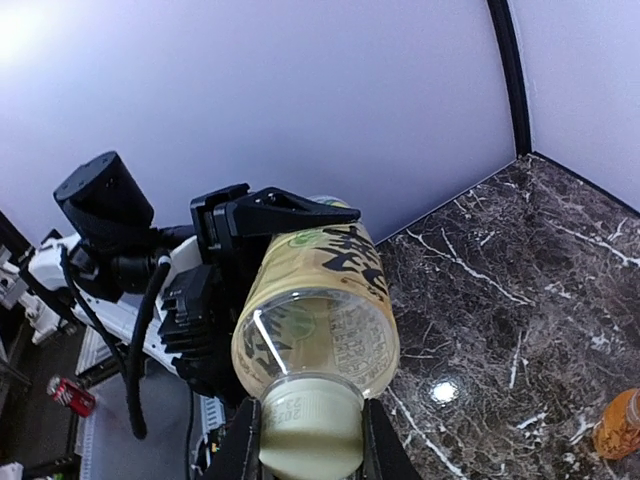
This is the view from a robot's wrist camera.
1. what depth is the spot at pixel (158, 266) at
16.8 centimeters
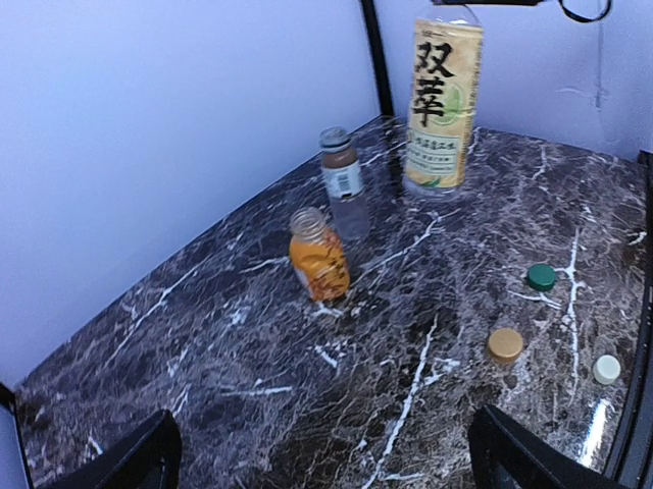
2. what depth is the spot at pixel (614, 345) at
27.8 centimeters
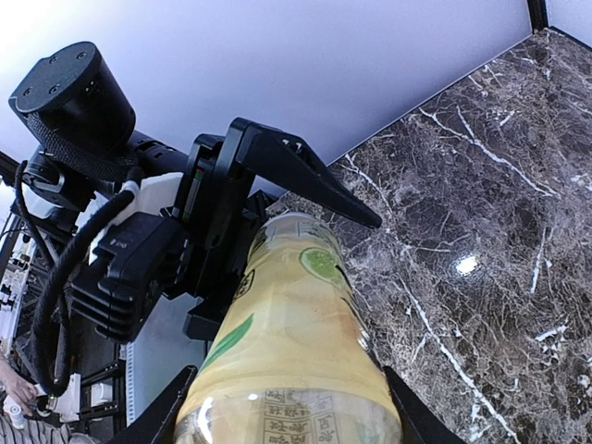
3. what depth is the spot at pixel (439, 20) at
43.2 centimeters
